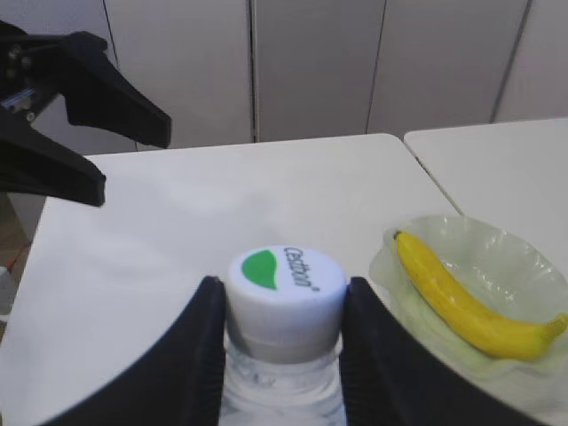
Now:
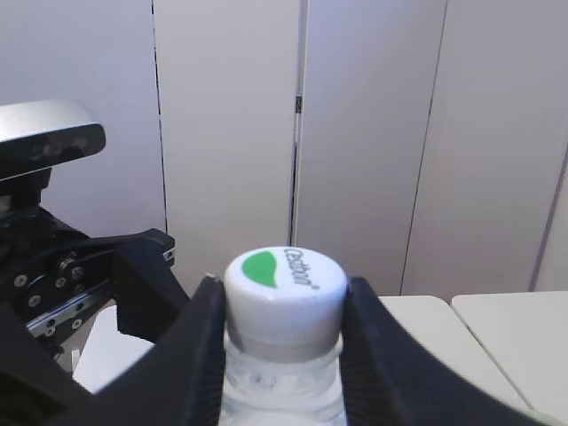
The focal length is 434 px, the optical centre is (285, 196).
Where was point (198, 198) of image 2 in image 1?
[150, 53]
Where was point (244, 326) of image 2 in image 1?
moved
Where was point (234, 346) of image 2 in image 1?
moved
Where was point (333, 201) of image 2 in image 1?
[294, 52]
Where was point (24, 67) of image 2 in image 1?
out of view
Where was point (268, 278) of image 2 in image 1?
moved
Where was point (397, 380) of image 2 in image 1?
on the gripper
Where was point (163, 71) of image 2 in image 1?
out of view
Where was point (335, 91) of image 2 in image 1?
out of view
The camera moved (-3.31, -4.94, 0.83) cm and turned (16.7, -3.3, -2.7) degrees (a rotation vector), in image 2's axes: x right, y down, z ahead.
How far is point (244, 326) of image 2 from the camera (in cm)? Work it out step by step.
Same point in image 1: it moved, so can't triangulate
Depth ≈ 10.1 cm
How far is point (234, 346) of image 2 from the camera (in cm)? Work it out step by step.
Same point in image 1: it moved, so can't triangulate
Depth ≈ 10.4 cm
